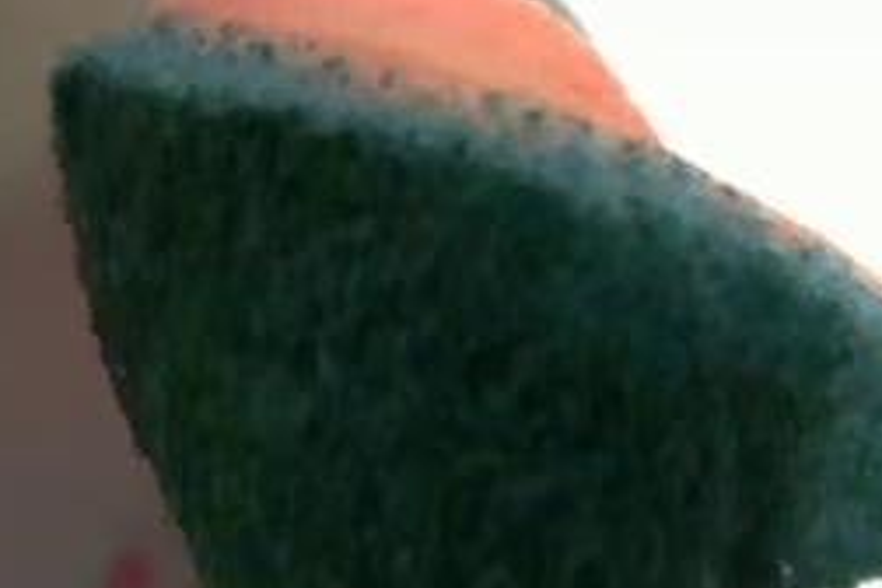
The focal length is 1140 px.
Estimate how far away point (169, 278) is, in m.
0.066
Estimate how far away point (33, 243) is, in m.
0.091
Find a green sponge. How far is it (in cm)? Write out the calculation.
Location: (551, 418)
Endpoints: (178, 524), (868, 280)
Size in pixels = √((868 − 178)² + (524 − 280)²) = 732 px
Physical size ≈ 4.2 cm
Distance = focal length × physical size ÷ size in pixels = 1140 × 4.2 ÷ 732 = 6.5 cm
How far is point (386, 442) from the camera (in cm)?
6.3
